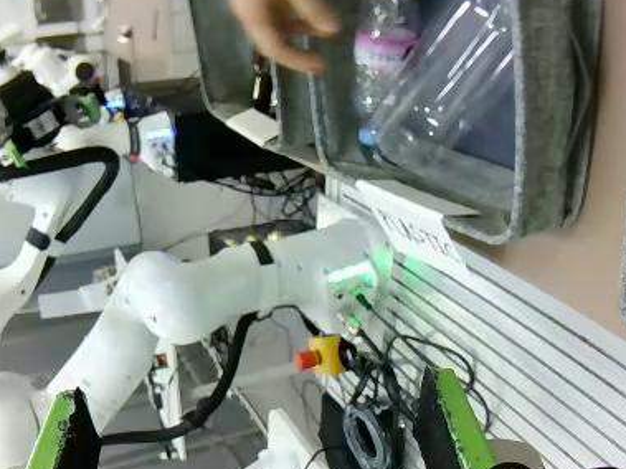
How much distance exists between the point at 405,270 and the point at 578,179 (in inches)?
19.62

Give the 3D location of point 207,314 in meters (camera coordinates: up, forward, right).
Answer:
(-0.119, 0.884, -0.156)

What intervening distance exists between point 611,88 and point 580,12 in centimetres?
6.0

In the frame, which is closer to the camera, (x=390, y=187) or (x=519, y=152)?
(x=519, y=152)

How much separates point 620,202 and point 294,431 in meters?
0.88

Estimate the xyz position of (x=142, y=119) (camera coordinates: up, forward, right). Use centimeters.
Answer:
(38.2, 191.1, -55.3)

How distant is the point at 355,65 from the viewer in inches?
24.97

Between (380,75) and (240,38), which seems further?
(240,38)

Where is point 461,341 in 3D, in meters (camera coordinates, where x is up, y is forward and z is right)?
(-0.147, 0.824, 0.211)

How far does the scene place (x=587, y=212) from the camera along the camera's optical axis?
0.45 metres

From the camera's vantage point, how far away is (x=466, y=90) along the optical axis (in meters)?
0.54

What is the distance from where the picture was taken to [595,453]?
0.62 m

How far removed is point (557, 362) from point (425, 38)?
396mm

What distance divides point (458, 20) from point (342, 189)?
524mm

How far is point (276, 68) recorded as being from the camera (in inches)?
26.88

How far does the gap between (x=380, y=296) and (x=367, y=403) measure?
0.608 ft

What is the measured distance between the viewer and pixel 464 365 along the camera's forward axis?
0.82 m

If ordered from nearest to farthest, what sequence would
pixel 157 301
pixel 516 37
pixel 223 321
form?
pixel 516 37 → pixel 157 301 → pixel 223 321

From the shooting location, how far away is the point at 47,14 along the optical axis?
4718 millimetres

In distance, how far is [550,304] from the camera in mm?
669

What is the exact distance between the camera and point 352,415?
1015mm

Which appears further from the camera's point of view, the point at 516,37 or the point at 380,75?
the point at 380,75

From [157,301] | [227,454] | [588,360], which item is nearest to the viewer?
[588,360]
